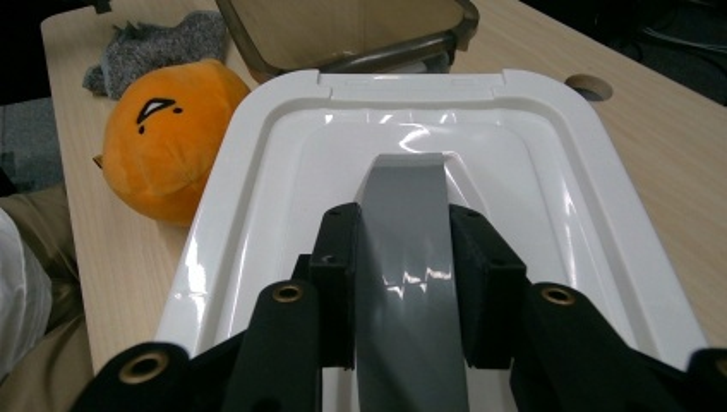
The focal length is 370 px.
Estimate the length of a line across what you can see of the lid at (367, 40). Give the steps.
Real size ≈ 15.4 cm
Opposite edges: (234, 40), (467, 40)
Size in pixels = 467 - 234 = 233 px
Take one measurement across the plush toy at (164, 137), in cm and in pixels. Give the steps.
Real size ≈ 11.8 cm
Opposite edges: (133, 208), (198, 62)
Size in pixels = √((198 - 133)² + (208 - 62)²) = 160 px
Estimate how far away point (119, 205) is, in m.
0.334
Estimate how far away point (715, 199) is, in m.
0.310
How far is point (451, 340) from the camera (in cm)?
7.6
